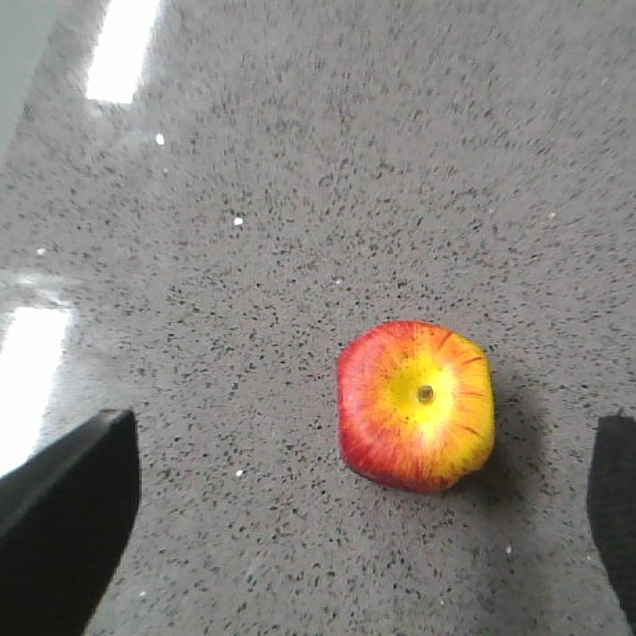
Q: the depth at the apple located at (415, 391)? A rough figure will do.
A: 25 cm.
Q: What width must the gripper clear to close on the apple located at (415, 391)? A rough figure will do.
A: 6 cm.
